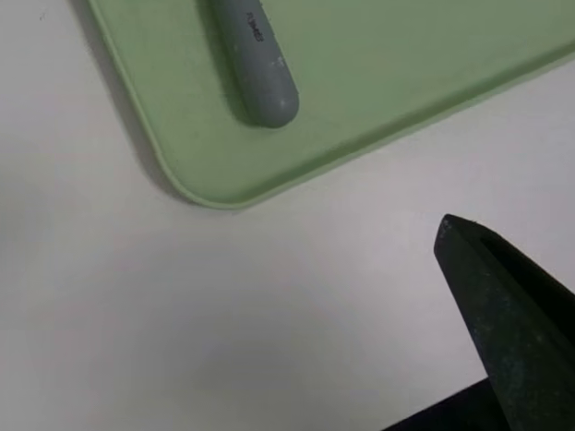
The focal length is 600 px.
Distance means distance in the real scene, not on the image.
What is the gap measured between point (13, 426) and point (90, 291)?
7.7 centimetres

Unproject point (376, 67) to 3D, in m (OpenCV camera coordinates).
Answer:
(0.042, -0.073, 0.314)

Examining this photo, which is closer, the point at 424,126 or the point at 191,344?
the point at 191,344

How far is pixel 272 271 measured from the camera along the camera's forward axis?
0.996 feet

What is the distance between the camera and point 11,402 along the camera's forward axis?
0.26 m

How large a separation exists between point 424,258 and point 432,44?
10.8 centimetres

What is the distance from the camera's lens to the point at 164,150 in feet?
0.93

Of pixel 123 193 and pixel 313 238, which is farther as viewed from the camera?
pixel 313 238

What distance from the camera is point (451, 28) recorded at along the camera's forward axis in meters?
0.33

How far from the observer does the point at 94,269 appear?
275 mm

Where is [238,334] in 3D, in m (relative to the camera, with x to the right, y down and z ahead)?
(-0.025, 0.060, 0.299)

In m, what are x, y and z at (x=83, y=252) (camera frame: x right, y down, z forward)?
(-0.097, 0.017, 0.273)

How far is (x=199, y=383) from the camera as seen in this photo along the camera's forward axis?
0.29 metres

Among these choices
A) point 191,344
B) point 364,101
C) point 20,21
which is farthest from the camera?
point 364,101

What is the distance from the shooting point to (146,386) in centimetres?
28.5

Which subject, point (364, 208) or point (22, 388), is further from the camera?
point (364, 208)

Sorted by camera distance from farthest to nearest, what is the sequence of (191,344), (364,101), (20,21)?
(364,101) > (191,344) > (20,21)

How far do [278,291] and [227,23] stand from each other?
0.13 m

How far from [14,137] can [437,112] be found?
211mm

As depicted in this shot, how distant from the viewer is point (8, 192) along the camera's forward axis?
26.1 cm

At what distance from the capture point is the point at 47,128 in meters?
0.27

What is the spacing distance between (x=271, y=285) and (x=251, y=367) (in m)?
0.04

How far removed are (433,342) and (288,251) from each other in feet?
0.31
